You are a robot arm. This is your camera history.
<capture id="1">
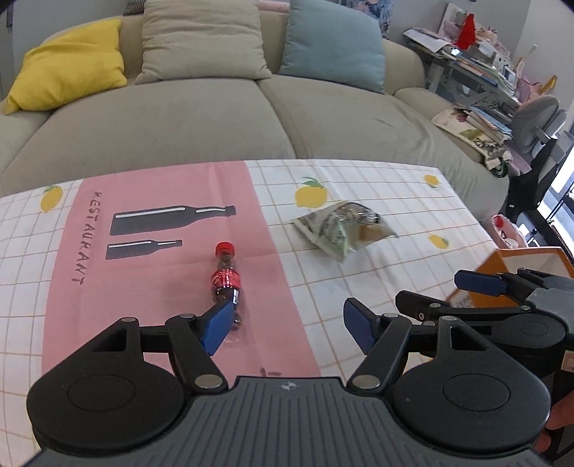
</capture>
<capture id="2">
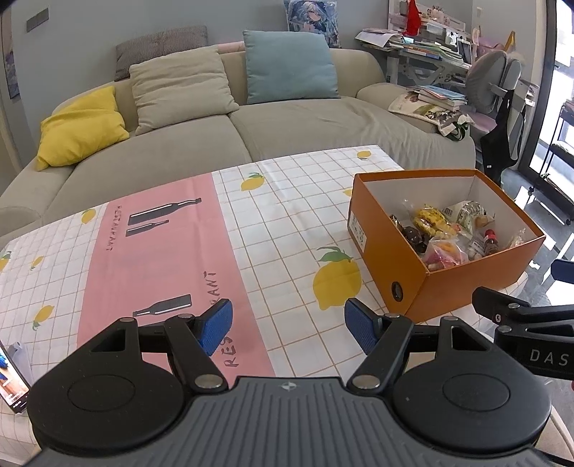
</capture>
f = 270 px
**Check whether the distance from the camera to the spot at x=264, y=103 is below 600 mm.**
No.

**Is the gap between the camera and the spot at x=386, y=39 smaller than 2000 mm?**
Yes.

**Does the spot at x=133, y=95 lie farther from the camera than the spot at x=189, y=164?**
Yes.

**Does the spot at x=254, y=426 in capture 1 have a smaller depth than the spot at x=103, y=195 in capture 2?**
Yes.

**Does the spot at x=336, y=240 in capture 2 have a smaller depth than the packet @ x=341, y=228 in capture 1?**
No.

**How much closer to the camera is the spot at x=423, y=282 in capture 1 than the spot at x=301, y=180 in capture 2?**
272 mm.

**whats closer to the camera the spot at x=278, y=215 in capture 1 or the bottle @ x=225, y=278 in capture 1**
The bottle @ x=225, y=278 in capture 1.

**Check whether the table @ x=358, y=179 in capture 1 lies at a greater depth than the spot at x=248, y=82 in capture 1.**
No.

